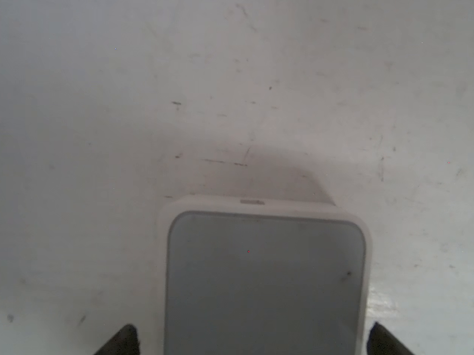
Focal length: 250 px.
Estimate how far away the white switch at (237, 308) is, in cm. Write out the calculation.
Actual span ≈ 7.0 cm
Endpoints: (158, 308), (366, 310)
Apparent span = √((366 − 158)² + (310 − 308)²) = 208 px
Distance from the camera = focal length × actual span / apparent span = 250 × 7.0 / 208 = 8.4 cm
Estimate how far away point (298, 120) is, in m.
0.098
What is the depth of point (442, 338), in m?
0.109
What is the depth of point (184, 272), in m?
0.082
